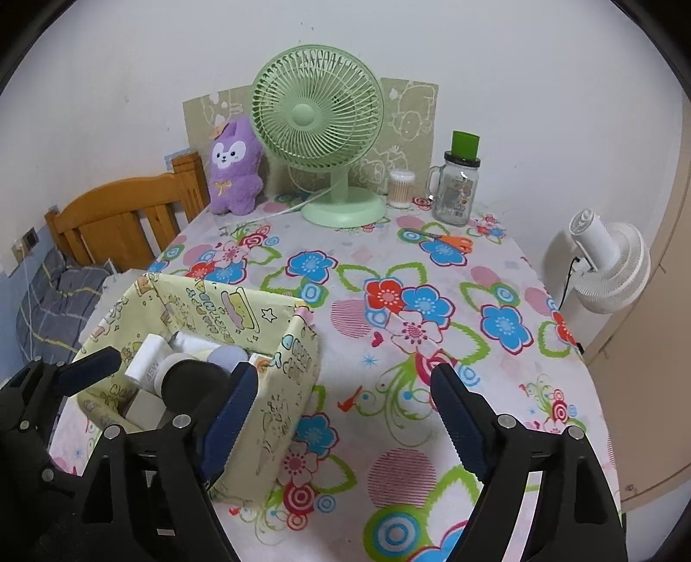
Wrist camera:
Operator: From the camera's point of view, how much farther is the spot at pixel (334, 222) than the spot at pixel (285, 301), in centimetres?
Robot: 27.3 centimetres
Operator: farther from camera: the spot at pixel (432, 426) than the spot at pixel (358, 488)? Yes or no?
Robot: Yes
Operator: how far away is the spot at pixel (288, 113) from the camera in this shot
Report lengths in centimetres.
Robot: 31.2 centimetres
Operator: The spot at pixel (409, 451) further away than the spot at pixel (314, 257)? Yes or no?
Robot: No
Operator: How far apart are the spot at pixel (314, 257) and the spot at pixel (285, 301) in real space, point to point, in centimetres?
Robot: 21.1 centimetres
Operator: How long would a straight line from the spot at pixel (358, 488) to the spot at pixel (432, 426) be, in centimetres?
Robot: 8.8 centimetres
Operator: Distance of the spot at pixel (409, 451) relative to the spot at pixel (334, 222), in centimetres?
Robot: 39.2 centimetres
